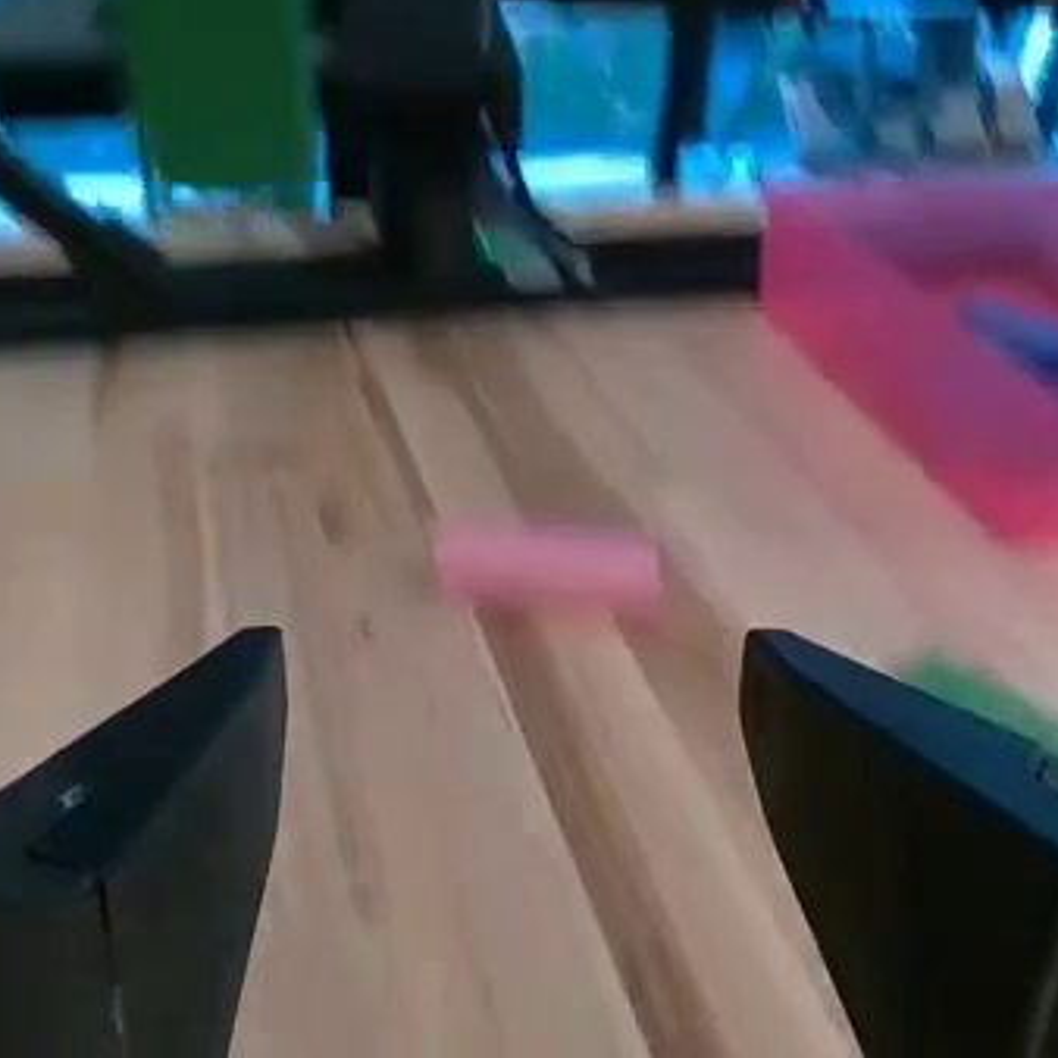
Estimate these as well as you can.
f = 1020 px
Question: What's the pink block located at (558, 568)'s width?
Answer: ~2.7 centimetres

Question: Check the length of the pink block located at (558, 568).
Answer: ~7.4 centimetres

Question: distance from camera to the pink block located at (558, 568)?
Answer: ~33.8 centimetres

